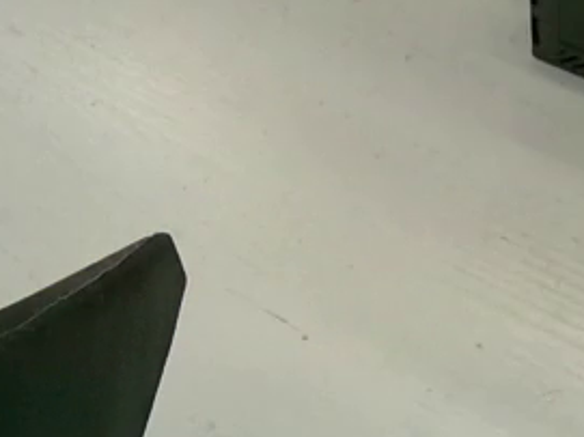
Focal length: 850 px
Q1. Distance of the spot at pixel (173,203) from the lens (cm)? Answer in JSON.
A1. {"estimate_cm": 39.4}

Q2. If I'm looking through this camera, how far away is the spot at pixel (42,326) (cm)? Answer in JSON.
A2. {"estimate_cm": 10.8}

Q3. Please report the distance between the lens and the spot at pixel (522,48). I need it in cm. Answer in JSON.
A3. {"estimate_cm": 36.2}

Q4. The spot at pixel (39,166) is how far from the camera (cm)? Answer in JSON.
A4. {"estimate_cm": 41.8}

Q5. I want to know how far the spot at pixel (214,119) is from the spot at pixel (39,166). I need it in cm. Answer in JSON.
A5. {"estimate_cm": 8.6}

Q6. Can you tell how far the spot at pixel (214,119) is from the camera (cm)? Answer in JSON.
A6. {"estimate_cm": 39.8}

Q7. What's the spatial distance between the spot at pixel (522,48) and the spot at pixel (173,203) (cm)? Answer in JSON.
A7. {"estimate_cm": 17.1}

